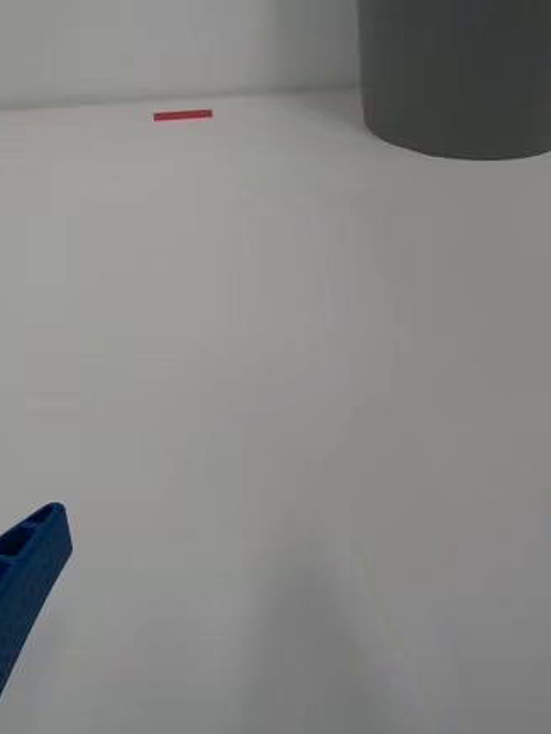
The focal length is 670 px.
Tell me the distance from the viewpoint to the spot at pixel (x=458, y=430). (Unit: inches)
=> 9.2 inches
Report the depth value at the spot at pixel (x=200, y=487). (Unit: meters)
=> 0.219 meters
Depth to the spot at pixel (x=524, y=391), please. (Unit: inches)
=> 9.8 inches
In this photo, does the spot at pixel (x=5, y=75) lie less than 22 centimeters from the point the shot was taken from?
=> No
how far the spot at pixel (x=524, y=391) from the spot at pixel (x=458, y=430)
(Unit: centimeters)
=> 3.6 centimeters
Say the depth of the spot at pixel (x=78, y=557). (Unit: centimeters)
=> 20.0 centimeters
